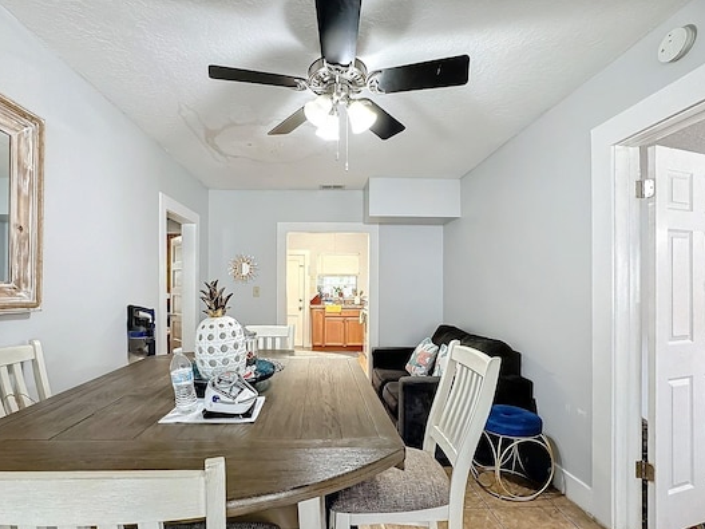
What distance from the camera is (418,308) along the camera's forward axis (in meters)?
4.78

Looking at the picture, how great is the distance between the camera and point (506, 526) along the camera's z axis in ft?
6.78

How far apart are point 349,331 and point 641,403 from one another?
657 centimetres

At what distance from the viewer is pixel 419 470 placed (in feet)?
4.79

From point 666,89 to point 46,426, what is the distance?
8.39 ft

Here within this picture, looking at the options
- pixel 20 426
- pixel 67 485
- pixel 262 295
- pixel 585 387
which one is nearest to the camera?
pixel 67 485

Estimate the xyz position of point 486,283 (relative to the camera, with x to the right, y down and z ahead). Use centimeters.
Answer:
(115, 17, 364)

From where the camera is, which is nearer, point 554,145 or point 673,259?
point 673,259

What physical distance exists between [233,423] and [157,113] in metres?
2.17

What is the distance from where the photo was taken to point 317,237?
8857mm

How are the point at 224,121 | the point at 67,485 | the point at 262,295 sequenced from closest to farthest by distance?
the point at 67,485
the point at 224,121
the point at 262,295

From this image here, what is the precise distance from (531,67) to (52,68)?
2.30 m

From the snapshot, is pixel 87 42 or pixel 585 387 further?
pixel 585 387

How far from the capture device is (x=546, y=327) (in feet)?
8.74

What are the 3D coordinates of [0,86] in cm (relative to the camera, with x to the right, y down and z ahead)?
(-140, -70, 157)

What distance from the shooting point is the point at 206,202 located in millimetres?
4509

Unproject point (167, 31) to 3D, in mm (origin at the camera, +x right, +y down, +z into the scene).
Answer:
(-801, -1001, 1773)

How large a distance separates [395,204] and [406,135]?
4.08ft

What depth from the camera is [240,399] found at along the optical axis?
128cm

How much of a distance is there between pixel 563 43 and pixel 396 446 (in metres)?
1.90

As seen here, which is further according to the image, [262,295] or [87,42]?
[262,295]

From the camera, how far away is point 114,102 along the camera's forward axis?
2404 millimetres

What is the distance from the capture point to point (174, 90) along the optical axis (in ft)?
7.47
